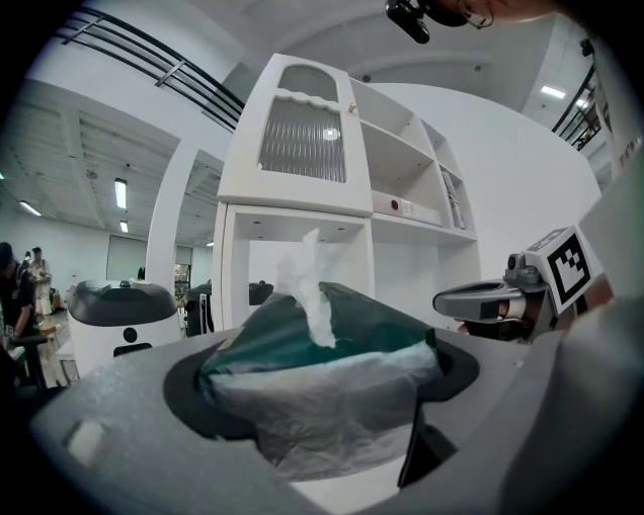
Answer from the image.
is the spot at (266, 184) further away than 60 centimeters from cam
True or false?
False
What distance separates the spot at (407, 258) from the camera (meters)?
0.927 meters
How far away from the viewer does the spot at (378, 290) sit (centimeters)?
107.6 centimeters
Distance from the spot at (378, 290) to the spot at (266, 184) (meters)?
1.049 meters
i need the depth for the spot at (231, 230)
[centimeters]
22.7 centimeters
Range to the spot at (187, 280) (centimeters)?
468.4 centimeters
